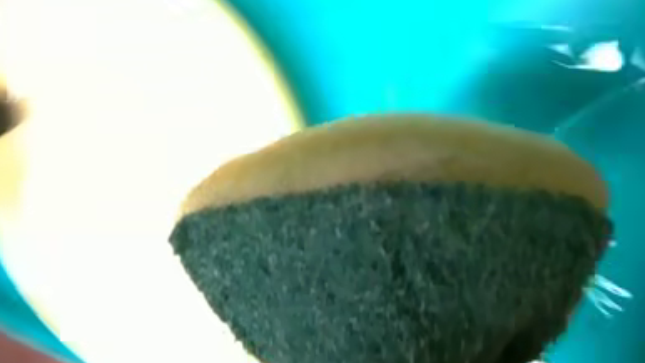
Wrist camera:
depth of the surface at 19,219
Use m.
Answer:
0.292 metres
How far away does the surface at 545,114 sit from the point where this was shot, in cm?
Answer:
15.6 centimetres
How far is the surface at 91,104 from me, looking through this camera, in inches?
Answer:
9.9 inches
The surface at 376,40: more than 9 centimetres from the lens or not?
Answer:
Yes
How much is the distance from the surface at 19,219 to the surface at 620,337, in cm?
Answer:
28.3 centimetres
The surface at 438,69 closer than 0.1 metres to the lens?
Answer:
No
